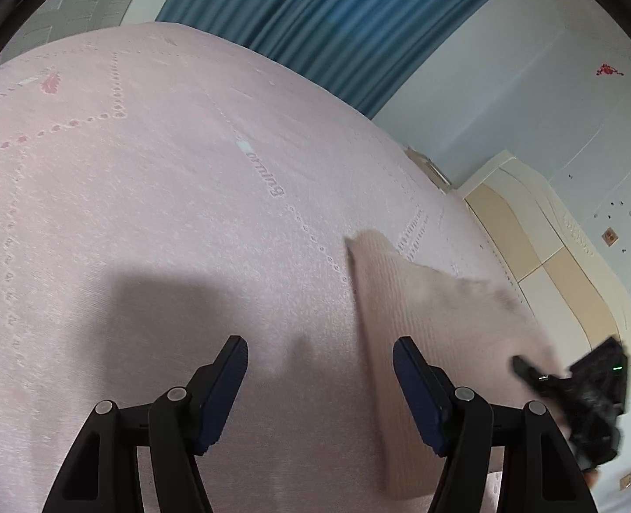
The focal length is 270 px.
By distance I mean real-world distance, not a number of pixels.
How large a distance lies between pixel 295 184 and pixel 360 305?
0.648ft

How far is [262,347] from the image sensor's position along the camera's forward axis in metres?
0.195

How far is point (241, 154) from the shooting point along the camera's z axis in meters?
0.350

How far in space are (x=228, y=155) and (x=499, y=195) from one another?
70.23 inches

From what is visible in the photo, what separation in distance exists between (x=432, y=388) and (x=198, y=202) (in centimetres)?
25.2

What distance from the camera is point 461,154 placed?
1.996 m

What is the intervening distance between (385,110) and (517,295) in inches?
65.22

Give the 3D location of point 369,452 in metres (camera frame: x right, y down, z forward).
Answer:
(0.045, 0.164, 0.180)

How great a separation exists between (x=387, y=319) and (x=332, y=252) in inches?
4.27

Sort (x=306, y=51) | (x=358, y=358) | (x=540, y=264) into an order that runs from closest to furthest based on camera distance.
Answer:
(x=358, y=358)
(x=540, y=264)
(x=306, y=51)

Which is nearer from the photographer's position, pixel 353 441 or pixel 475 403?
pixel 475 403

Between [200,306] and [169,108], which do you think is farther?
[169,108]

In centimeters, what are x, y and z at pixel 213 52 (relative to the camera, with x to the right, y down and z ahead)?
(-34.1, -68.3, 66.2)

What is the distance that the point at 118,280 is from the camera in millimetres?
153

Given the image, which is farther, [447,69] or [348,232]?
[447,69]

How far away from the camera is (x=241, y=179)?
31.2 cm

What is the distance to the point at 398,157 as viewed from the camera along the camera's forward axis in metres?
1.118

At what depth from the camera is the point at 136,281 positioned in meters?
0.163

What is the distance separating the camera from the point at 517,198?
52.86 inches

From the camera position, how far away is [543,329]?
100.2cm

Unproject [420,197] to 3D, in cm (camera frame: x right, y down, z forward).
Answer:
(34.8, -20.0, 84.1)

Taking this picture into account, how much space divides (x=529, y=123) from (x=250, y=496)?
249.8 centimetres

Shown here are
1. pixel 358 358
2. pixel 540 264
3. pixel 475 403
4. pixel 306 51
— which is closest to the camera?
pixel 475 403
